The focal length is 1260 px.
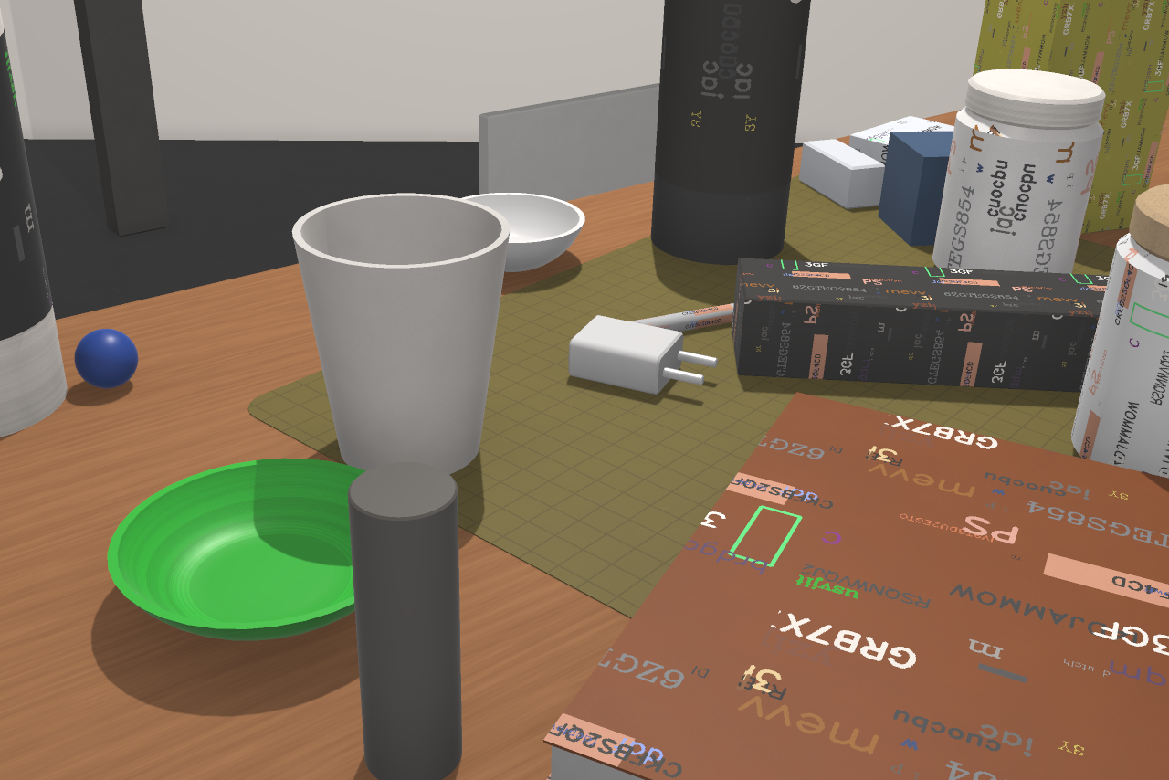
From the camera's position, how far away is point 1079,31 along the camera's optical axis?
68.3cm

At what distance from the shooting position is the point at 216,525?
0.435 meters

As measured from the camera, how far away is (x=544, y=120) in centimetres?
271.1

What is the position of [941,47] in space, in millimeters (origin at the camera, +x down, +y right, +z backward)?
(-907, 946, -3337)

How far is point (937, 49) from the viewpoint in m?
3.339

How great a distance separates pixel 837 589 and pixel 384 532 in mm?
162

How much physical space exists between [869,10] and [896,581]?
10.256 ft

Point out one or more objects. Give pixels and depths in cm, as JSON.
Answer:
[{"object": "box", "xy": [915, 324], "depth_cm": 55.1}, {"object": "cylinder", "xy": [407, 619], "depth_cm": 31.3}]

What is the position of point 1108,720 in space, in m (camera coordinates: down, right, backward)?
(0.091, 0.144, -0.346)

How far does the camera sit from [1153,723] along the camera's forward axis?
1.134 ft

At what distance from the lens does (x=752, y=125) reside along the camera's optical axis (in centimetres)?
65.3

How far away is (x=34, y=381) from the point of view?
0.504m

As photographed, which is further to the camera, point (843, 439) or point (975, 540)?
point (843, 439)

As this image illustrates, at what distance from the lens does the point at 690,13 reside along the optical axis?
2.088 ft

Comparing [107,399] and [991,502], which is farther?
[107,399]

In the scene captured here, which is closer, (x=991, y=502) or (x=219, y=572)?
(x=219, y=572)

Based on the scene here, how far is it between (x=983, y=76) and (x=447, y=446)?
0.360 metres

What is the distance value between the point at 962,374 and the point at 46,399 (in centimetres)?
39.1
